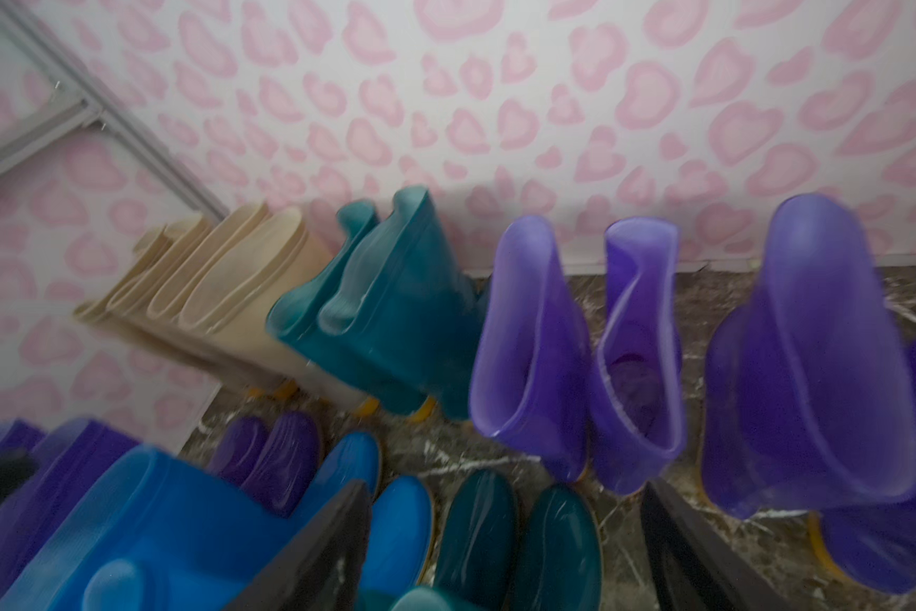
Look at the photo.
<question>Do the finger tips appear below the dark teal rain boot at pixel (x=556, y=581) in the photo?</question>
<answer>no</answer>
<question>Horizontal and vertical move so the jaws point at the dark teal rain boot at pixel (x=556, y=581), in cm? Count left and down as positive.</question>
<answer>-4.9, 27.9</answer>
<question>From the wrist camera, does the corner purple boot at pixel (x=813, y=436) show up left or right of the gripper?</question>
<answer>right</answer>
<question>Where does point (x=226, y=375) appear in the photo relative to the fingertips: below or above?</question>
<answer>above</answer>
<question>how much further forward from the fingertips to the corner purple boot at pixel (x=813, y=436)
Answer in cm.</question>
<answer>5.6</answer>
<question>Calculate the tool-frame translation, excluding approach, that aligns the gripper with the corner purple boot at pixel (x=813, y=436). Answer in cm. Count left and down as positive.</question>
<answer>-14.1, 3.7</answer>
